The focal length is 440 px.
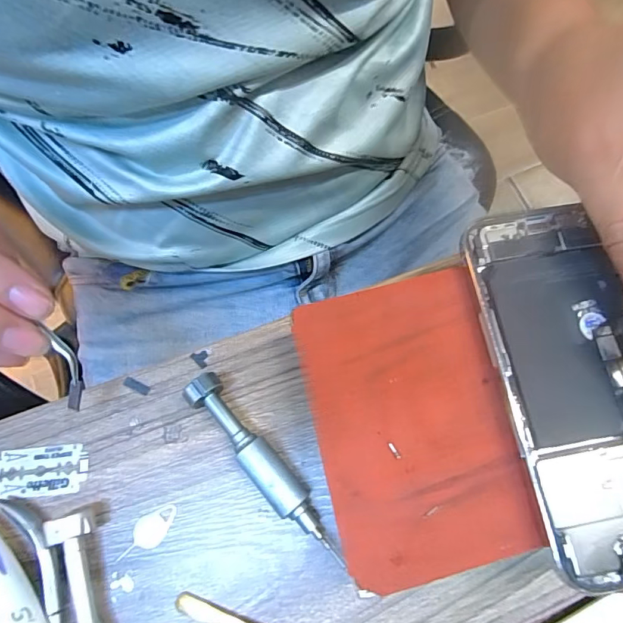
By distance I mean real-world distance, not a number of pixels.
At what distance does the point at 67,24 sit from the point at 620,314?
10.43 inches

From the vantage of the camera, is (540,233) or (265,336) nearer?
(540,233)

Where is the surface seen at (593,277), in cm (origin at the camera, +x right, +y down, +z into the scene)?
(12.0, -1.4, 17.9)

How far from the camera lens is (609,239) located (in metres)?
0.163

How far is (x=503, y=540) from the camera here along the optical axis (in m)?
0.158

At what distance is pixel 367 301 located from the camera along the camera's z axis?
190mm

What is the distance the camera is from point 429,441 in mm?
171

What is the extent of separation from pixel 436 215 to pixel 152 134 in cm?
23.9

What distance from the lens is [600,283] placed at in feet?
0.586

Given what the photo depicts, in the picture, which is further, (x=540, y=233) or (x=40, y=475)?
(x=40, y=475)

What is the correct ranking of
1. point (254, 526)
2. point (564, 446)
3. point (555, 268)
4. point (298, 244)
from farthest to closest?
point (298, 244) → point (254, 526) → point (555, 268) → point (564, 446)

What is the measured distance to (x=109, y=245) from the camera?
0.330 meters

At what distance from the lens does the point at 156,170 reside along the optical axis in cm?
28.6

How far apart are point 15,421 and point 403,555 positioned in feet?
0.619

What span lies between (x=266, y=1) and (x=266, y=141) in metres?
0.069

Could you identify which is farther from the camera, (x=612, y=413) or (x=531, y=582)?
(x=531, y=582)

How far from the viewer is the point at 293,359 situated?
226 millimetres

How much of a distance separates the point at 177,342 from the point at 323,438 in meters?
0.231

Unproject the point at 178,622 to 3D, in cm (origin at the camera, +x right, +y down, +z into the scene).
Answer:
(-5.6, 13.3, 19.4)

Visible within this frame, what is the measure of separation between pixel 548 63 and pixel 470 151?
374 mm

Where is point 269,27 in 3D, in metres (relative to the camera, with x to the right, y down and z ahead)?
(-0.021, -0.147, 0.234)

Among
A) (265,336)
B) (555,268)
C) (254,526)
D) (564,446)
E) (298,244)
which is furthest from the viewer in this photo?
(298,244)

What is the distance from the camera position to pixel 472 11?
29.7cm
